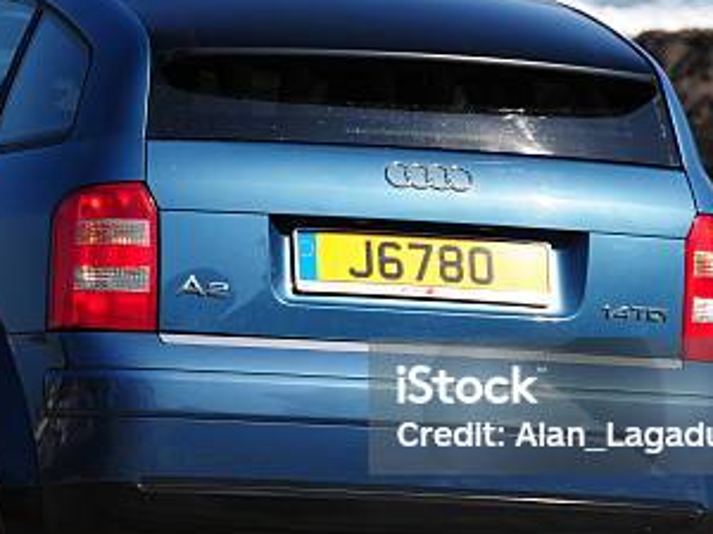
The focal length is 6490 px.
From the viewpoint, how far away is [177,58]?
1452 cm

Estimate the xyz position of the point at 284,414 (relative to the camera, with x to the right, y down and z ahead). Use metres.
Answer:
(-0.16, 0.32, 13.91)

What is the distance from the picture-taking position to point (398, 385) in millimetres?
14052

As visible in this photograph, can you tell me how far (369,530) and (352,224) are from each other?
0.67 m

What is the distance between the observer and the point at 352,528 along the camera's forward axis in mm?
14168

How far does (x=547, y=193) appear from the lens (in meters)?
14.5

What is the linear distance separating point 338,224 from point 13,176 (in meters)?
0.97

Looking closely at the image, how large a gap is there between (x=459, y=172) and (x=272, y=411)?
0.79 metres

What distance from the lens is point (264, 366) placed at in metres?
13.9

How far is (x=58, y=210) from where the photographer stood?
14162 millimetres

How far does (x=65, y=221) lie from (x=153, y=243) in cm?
24

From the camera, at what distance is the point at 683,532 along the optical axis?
14.8 m

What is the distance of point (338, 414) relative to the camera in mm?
13956

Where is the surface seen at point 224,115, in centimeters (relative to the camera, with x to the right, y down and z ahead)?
(-29, -34, 1432)

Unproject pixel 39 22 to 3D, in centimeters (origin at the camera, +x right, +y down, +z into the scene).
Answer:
(-77, -59, 1564)

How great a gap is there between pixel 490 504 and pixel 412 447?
279 mm

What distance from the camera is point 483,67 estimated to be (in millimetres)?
14741

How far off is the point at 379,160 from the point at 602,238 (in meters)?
0.60
